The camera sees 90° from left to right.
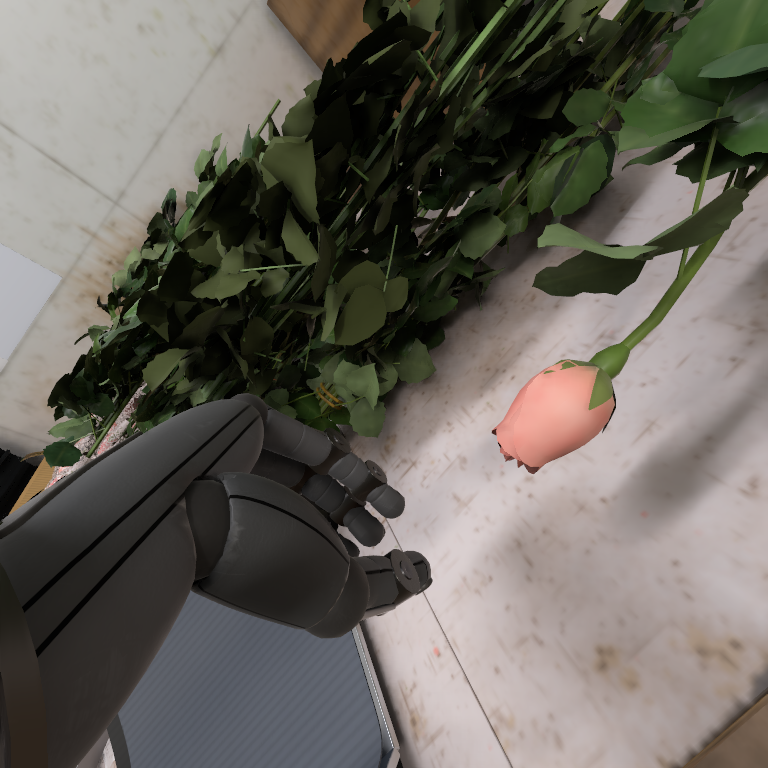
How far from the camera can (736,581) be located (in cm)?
15.2

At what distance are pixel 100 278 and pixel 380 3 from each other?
2.258ft

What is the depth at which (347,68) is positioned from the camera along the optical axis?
0.752 ft

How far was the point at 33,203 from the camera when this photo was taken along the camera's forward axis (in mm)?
627

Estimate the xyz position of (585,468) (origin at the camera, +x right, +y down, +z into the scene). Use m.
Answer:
(0.113, 0.047, 0.214)

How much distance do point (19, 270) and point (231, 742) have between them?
31.02 inches

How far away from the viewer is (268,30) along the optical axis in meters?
0.639

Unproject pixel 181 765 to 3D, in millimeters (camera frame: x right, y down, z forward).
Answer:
(-161, 304, 303)

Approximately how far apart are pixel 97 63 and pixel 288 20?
30.3 cm

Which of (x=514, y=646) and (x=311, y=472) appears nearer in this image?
(x=311, y=472)

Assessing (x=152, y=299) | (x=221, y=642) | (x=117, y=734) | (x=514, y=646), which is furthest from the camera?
(x=117, y=734)

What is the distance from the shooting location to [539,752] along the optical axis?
168 mm

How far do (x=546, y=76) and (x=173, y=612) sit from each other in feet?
1.107

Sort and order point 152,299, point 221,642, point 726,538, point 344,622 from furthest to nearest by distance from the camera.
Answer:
point 221,642 → point 152,299 → point 726,538 → point 344,622

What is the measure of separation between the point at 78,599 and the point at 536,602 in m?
0.209

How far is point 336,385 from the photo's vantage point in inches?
11.81

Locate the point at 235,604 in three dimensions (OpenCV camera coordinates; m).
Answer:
(-0.029, 0.043, 0.075)

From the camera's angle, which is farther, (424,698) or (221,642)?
(221,642)

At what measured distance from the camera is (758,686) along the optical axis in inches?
5.36

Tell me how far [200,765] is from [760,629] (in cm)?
37.4

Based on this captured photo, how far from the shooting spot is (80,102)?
0.595 m

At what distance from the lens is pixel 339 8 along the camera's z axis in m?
0.494

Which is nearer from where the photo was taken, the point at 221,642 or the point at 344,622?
the point at 344,622
